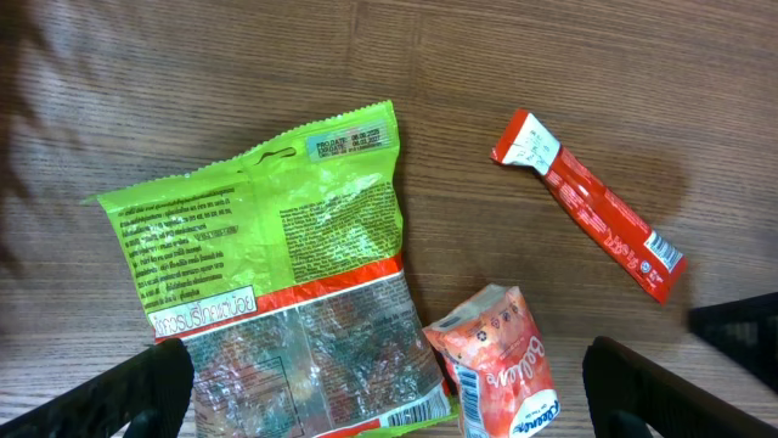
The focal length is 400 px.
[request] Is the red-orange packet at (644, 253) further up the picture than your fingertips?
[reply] yes
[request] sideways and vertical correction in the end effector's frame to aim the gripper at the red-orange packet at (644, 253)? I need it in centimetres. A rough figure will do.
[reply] 16 to the right, then 5 down
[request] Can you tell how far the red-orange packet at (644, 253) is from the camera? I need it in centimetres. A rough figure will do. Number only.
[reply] 24
